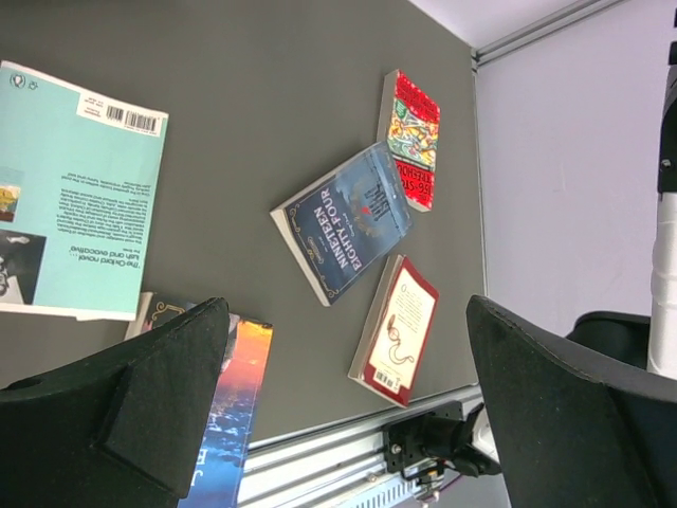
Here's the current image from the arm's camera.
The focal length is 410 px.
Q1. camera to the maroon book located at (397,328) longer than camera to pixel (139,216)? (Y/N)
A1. Y

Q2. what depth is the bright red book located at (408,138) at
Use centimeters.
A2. I'd estimate 67.8 cm.

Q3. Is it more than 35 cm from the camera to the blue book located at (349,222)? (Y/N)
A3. Y

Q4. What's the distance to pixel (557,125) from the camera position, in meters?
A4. I'd estimate 0.838 m.

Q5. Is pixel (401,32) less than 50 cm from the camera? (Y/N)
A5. N

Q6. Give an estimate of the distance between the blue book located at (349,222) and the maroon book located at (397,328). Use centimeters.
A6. I get 17.9 cm.

